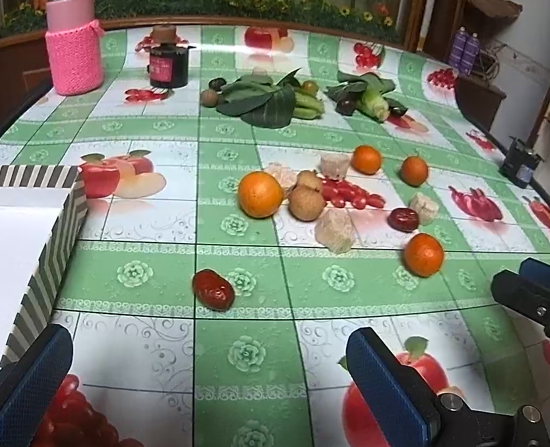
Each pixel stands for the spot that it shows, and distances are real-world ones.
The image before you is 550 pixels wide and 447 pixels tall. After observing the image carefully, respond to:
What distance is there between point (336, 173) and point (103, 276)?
216 mm

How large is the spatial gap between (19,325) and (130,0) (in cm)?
130.7

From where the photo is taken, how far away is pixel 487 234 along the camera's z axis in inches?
12.23

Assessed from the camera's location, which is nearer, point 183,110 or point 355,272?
point 355,272

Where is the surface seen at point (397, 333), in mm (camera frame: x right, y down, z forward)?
(81, 68, 198)

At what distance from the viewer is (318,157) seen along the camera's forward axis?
0.34 metres

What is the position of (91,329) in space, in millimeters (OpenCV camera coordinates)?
(-100, 59, 159)

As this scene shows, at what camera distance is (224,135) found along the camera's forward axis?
13.41 inches

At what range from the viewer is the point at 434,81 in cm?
62.0

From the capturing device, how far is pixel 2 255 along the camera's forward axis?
16.7cm

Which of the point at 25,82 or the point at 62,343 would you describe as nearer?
the point at 62,343

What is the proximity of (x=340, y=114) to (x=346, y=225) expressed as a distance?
26.0 centimetres

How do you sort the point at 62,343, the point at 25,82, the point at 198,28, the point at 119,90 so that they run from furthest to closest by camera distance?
the point at 25,82, the point at 198,28, the point at 119,90, the point at 62,343

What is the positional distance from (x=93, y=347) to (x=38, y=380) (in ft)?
0.29

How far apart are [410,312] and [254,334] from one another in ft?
0.37

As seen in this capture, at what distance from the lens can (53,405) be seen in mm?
120

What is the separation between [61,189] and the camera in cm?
19.9

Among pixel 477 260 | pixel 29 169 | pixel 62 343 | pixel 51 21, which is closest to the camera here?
pixel 62 343

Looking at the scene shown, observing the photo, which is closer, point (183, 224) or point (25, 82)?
point (183, 224)

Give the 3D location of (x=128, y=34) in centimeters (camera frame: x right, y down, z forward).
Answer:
(-24.6, -34.8, 49.3)

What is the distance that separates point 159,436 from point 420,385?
118 mm

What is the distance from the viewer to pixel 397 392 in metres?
0.08

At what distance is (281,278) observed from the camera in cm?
21.7
